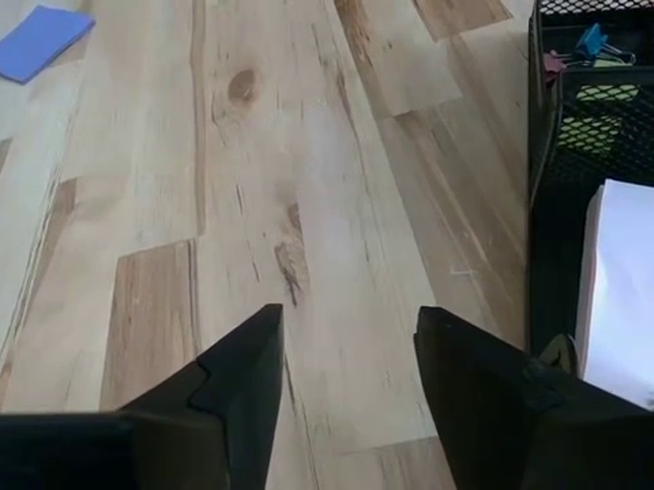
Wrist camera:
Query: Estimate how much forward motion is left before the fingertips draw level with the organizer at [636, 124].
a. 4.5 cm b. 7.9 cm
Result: a
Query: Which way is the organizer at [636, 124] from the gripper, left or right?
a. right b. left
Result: a
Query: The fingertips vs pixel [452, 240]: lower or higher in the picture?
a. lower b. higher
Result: a
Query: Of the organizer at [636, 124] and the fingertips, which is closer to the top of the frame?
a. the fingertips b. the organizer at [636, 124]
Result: b
